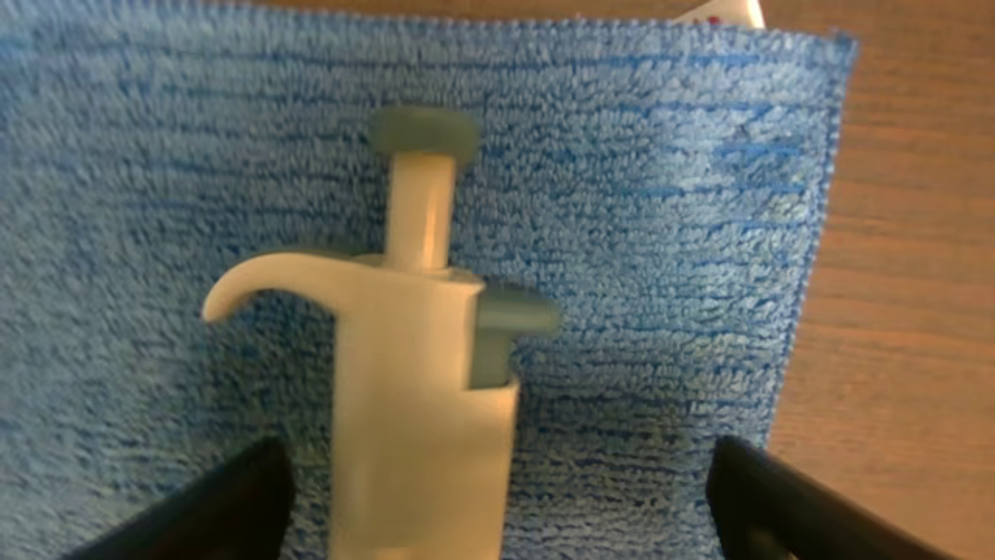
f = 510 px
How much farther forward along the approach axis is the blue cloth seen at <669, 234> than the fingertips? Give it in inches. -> ~1.0 in.
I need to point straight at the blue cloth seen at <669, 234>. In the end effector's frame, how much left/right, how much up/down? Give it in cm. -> Right by 3.4 cm, then up by 3.9 cm.
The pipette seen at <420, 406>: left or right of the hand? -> Left.
